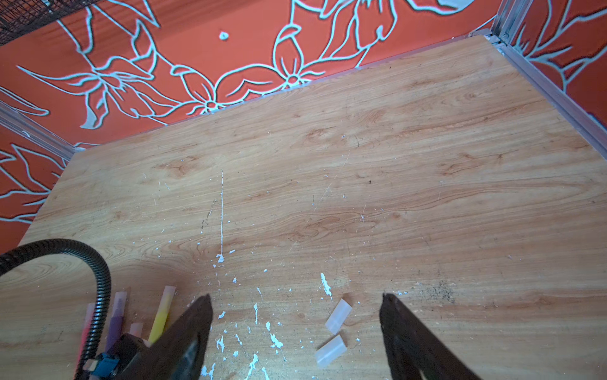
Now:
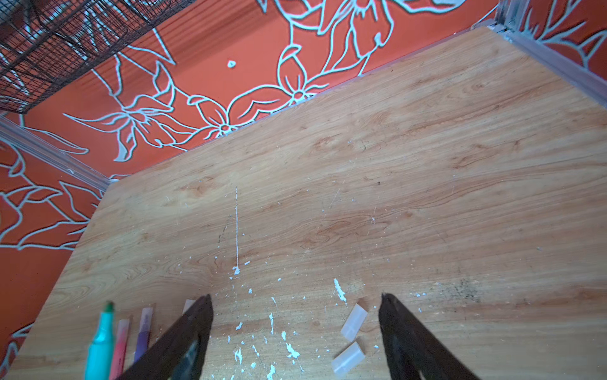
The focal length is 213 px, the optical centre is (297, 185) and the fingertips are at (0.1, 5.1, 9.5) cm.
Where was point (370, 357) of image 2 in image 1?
[352, 349]
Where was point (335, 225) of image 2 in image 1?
[325, 220]
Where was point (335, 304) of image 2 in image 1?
[320, 298]
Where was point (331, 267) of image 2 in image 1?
[318, 261]
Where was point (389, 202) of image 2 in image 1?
[378, 201]
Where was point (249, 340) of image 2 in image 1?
[232, 329]
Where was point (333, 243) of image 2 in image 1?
[322, 238]
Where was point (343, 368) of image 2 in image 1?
[326, 359]
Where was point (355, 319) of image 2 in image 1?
[340, 313]
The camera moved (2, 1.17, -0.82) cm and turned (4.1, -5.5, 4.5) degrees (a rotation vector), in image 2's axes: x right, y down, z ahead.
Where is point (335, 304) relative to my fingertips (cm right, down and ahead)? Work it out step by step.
Match in image 1: (320, 298)
Lens distortion: small
Corrected for the turn = (320, 298) rotated by (-4.1, 5.5, -4.5) degrees = (352, 317)
Parallax in x = 352 - 335 = 17 px
Pixels from centre = 352 - 297 = 55 px
Depth = (focal length × move right - pixels from centre × move ahead) / parallax = (213 × 2 - 55 × (-0.82)) / 17 = (426 - (-45.1)) / 17 = 471.1 / 17 = 27.7 cm
Right of the camera ≈ 5.0 cm
Down from the camera ≈ 14.4 cm
From the fingertips = (right, down, depth) - fingertips = (5.0, 14.4, 27.7) - (0.1, 5.1, 9.5) = (4.9, 9.3, 18.2) cm
Is that point where the fingertips would close? no
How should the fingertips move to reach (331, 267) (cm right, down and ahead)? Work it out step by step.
Match in image 1: (318, 261)
Lens distortion: small
Corrected for the turn = (318, 261) rotated by (-4.1, 5.5, -4.5) degrees = (347, 277)
Parallax in x = 347 - 331 = 16 px
Pixels from centre = 347 - 297 = 50 px
Depth = (focal length × move right - pixels from centre × move ahead) / parallax = (213 × 2 - 50 × (-0.82)) / 16 = (426 - (-41)) / 16 = 467 / 16 = 29.2 cm
Right of the camera ≈ 4.7 cm
Down from the camera ≈ 10.4 cm
From the fingertips = (right, down, depth) - fingertips = (4.7, 10.4, 29.2) - (0.1, 5.1, 9.5) = (4.6, 5.3, 19.7) cm
Is that point where the fingertips would close? no
